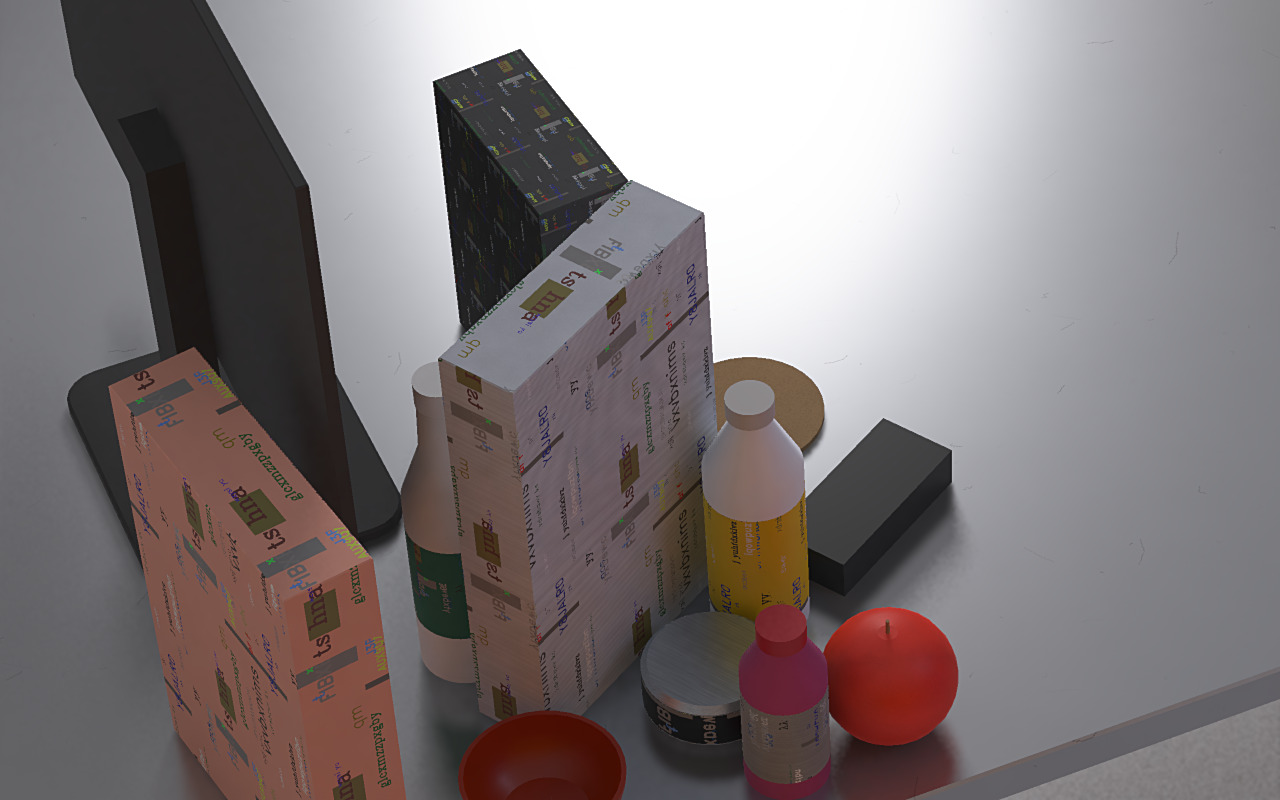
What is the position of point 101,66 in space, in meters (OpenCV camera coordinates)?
(-0.348, -0.216, 2.857)

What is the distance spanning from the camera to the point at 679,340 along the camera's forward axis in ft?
8.544

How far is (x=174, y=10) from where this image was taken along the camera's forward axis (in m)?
2.535

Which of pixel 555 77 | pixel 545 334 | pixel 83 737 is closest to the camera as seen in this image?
pixel 545 334

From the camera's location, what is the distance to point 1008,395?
9.425 ft

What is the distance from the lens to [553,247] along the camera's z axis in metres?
2.728

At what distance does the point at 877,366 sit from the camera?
289.9 centimetres

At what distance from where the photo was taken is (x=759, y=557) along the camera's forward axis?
105.18 inches

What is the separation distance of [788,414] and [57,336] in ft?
1.636

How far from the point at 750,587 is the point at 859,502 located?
0.385 ft

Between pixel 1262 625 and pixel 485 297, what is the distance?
548 millimetres

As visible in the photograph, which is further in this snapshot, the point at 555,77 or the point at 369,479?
the point at 555,77

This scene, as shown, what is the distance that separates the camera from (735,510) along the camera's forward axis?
2646mm

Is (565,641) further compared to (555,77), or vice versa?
(555,77)

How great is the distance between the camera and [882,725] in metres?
2.620

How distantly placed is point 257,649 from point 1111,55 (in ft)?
3.059

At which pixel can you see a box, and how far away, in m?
[254, 598], 2.419 m

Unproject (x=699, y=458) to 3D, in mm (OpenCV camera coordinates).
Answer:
(36, 36, 2686)
